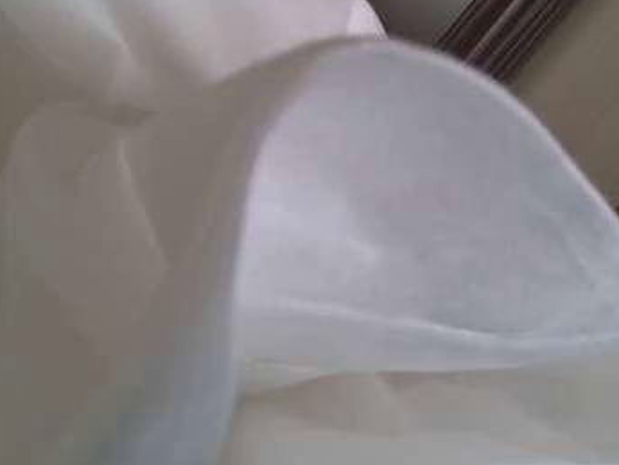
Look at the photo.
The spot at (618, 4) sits 0.806 metres from the camera.
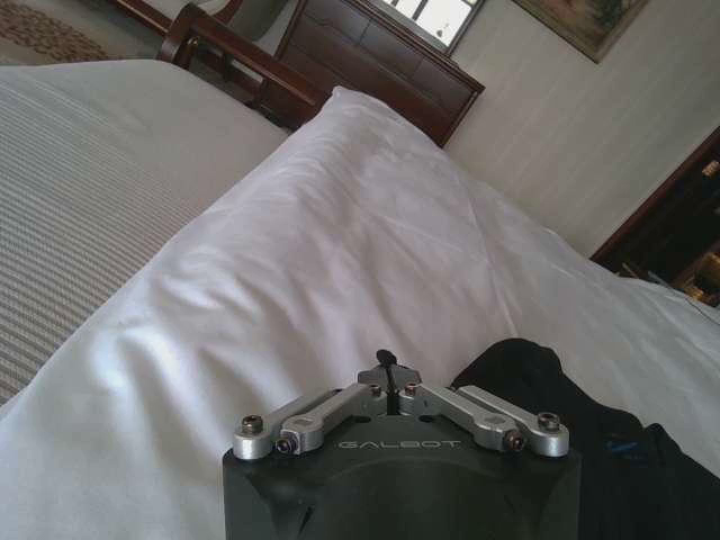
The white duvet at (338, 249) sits 0.419 metres from the camera.
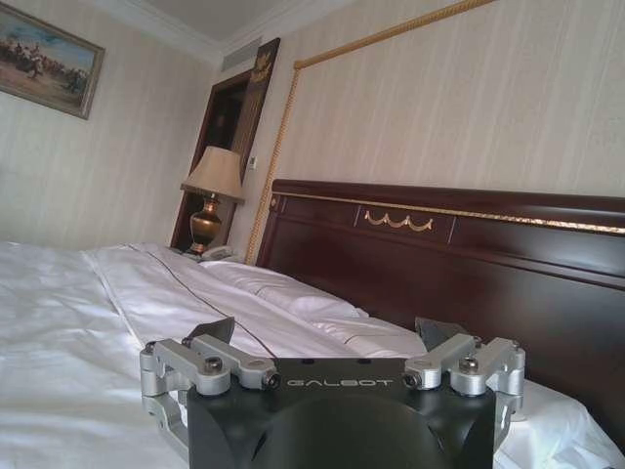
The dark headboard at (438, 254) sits 1.374 metres from the camera.
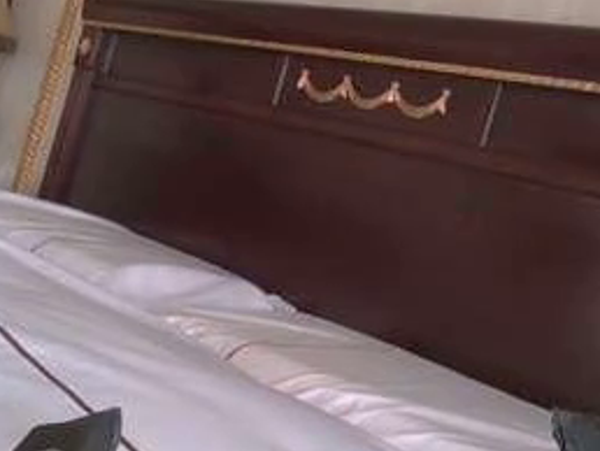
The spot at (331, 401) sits 0.934 metres from the camera.
